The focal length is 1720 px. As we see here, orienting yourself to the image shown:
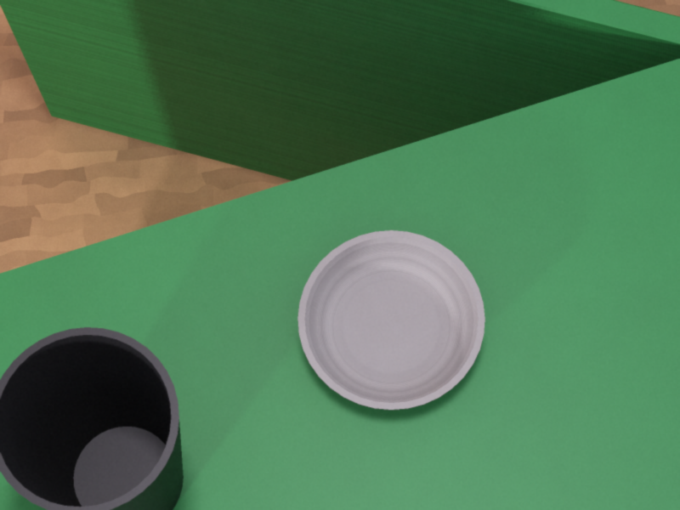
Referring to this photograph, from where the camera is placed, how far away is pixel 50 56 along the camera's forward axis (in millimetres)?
1063

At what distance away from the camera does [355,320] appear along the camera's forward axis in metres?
0.77

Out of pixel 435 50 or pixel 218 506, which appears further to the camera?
pixel 435 50

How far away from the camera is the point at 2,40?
1187 millimetres

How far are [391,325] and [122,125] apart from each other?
42.7 cm

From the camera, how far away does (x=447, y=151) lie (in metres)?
0.80

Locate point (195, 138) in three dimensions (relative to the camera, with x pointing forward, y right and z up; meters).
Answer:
(1.123, -0.094, 0.076)

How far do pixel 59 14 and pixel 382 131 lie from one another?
201 mm

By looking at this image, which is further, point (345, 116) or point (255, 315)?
point (345, 116)

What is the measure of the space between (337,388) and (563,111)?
0.569 ft

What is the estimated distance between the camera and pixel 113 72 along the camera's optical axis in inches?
41.62

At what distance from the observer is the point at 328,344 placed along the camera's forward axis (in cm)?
76.0

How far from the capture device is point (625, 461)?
0.75 m

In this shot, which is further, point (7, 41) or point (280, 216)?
point (7, 41)

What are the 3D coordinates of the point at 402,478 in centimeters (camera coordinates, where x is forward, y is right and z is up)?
(74.7, 2.7, -9.7)

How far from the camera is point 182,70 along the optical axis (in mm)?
1022

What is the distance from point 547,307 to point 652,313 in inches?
1.84
